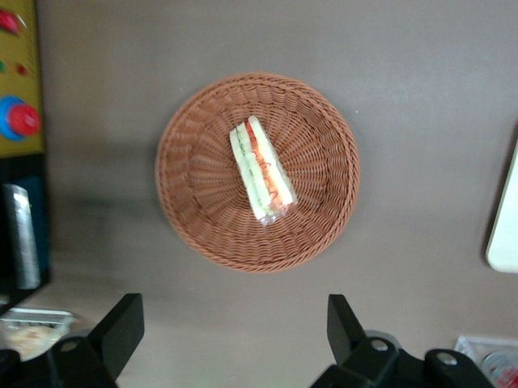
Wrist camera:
Q1. Along the viewing direction, how far away is the cream tray?
A1. 49.8cm

Q2. Along the viewing direction, how far away is the sandwich?
A2. 40.7cm

Q3. Along the viewing direction, how far away is the round reddish-brown wicker basket?
A3. 49.7cm

Q4. Measure the width of the round reddish-brown wicker basket from the image.
A4. 29.4cm

Q5. I'd like to know the distance between the round reddish-brown wicker basket at [186, 203] and the cream tray at [505, 217].
A5. 50.9cm

